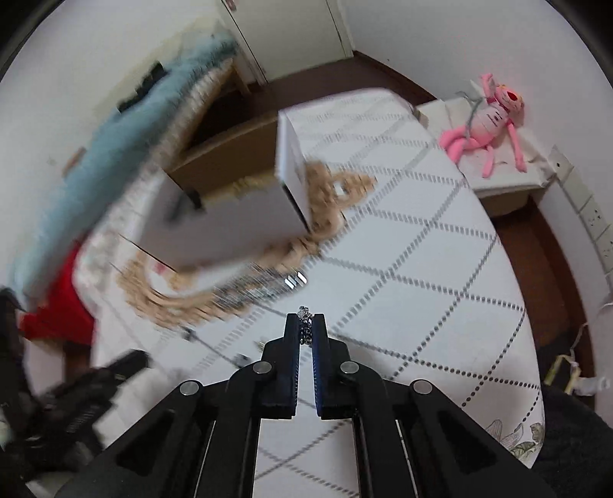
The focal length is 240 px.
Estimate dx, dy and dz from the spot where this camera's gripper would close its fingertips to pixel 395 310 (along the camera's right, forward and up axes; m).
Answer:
(0.066, 0.035, 0.000)

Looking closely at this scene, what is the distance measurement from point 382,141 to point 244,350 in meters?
0.271

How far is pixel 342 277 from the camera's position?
19.0cm

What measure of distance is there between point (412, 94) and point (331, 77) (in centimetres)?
71.5

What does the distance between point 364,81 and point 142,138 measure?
1.413m

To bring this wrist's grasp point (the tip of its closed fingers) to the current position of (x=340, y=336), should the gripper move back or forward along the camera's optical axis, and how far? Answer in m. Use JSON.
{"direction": "forward", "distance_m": 0.040}

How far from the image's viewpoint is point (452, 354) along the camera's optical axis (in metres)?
0.134

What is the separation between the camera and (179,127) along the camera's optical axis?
660 millimetres

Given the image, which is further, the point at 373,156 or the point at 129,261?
the point at 129,261

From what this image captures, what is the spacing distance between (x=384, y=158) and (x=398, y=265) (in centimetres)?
13.1

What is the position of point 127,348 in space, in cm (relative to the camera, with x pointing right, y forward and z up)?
(-23.7, 23.5, -11.8)

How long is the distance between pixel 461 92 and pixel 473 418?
3.136 feet

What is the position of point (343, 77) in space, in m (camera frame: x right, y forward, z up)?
(0.285, 1.334, 1.342)

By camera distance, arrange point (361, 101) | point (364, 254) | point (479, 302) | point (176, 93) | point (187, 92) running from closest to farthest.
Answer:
point (479, 302) < point (364, 254) < point (361, 101) < point (176, 93) < point (187, 92)

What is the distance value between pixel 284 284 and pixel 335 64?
2.196m

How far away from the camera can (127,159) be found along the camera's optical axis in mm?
445

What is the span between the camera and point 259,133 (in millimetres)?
235

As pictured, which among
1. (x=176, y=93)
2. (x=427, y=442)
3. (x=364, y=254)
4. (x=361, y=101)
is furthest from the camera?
(x=176, y=93)

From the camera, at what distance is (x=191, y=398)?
57 mm

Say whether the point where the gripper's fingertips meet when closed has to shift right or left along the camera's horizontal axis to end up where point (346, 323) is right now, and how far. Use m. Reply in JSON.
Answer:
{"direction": "right", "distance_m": 0.030}

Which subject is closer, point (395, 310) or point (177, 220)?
point (395, 310)

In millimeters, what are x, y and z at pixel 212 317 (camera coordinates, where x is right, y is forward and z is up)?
(-90, 213, -55)

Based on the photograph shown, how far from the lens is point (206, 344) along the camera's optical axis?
7.91 inches

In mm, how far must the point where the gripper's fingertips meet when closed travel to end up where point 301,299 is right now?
64

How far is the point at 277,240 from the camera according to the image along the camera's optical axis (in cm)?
22.1

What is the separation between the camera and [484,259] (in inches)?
6.02

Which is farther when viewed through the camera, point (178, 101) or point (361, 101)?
point (178, 101)
